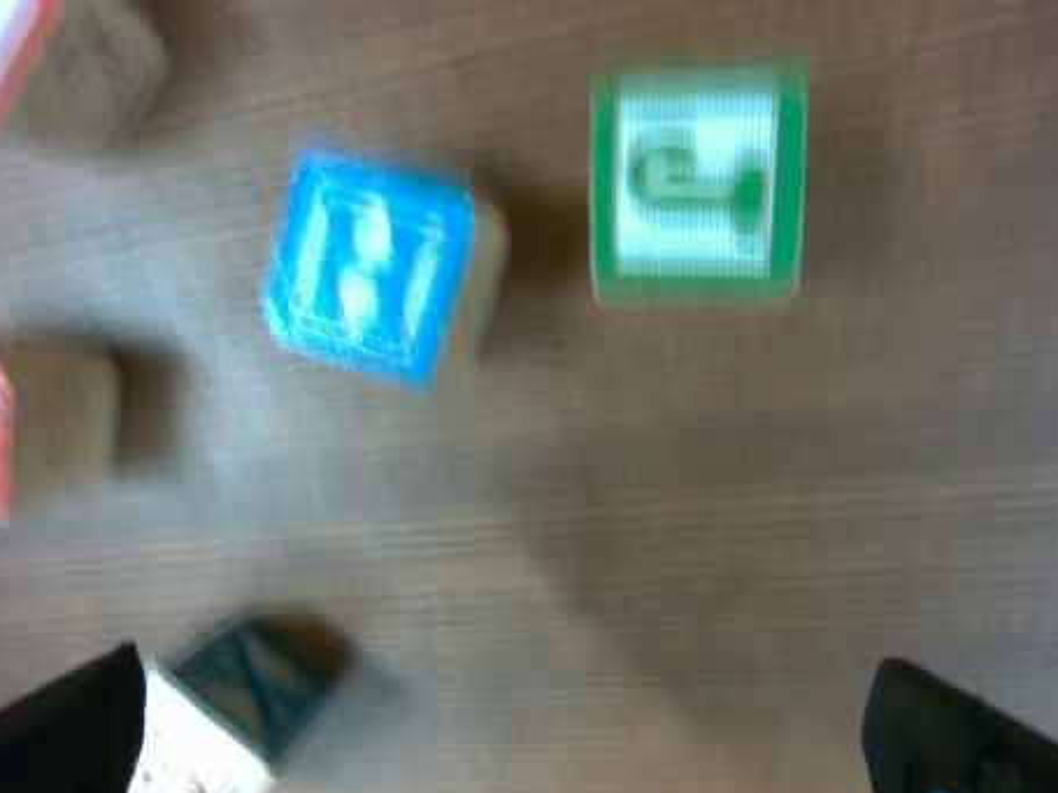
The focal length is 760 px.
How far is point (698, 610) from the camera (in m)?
0.150
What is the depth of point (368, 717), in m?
0.167
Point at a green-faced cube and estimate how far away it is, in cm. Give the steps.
Location: (701, 129)
Edge pixels: (591, 183), (803, 183)
Span in pixels = 803 - 591 = 212 px
True span ~ 3.0 cm
Distance from the camera = focal length * true span / span in pixels = 760 * 3.0 / 212 = 10.8 cm
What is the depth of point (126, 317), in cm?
16.4
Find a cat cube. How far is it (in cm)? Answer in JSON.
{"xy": [43, 68], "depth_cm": 13.2}
